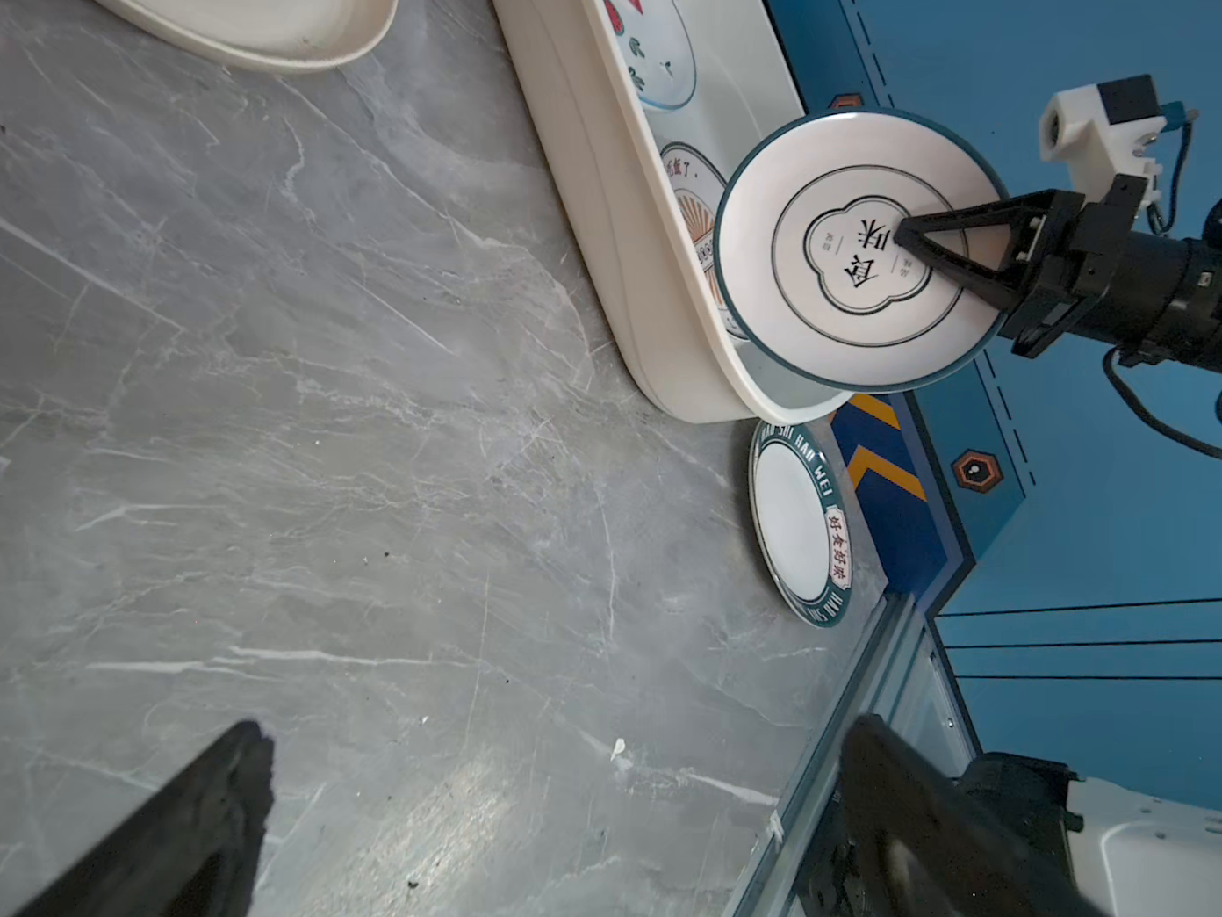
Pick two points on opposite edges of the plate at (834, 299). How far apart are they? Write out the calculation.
Real size ≈ 16.8 cm
Edge pixels: (853, 389), (863, 111)
Size in pixels = √((863 − 853)² + (389 − 111)²) = 278 px
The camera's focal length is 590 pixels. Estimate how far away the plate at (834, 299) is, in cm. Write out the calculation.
Depth = focal length × real size ÷ size in pixels = 590 × 16.8 ÷ 278 = 35.7 cm
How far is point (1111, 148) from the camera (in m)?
0.334
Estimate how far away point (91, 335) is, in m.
0.210
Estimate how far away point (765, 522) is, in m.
0.498
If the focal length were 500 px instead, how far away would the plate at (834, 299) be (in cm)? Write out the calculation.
Depth = focal length × real size ÷ size in pixels = 500 × 16.8 ÷ 278 = 30.2 cm
